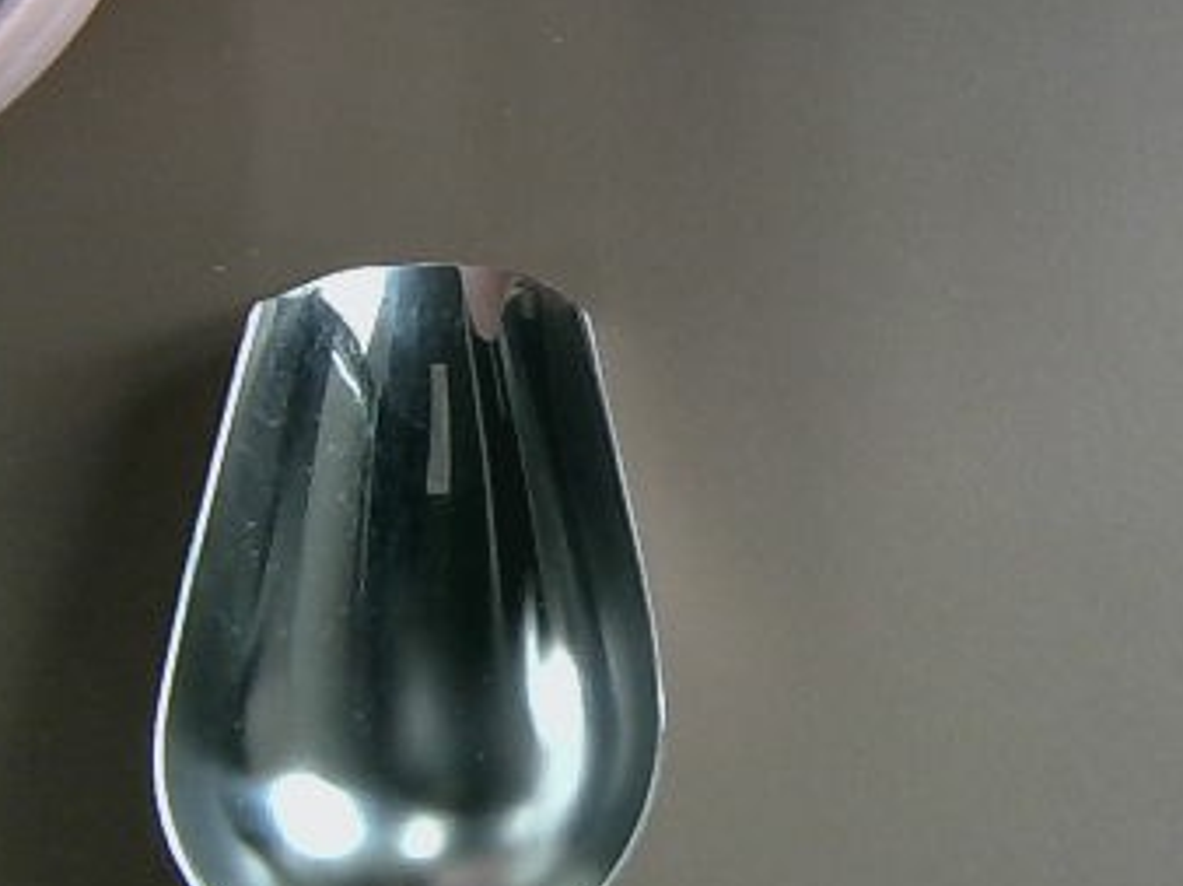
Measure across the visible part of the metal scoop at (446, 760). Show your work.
Physical size: about 9.7 cm
Endpoints: (162, 704), (646, 801)
Size in the image = sqrt((646 - 162)^2 + (801 - 704)^2) = 494 px
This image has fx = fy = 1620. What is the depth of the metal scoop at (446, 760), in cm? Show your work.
Distance from the camera = focal length * physical size / size in the image = 1620 * 9.7 / 494 = 31.8 cm
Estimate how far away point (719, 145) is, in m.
0.368
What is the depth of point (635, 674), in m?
0.331
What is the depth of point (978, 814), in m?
0.368
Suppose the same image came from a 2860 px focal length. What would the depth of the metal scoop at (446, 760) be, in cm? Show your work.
Distance from the camera = focal length * physical size / size in the image = 2860 * 9.7 / 494 = 56.2 cm
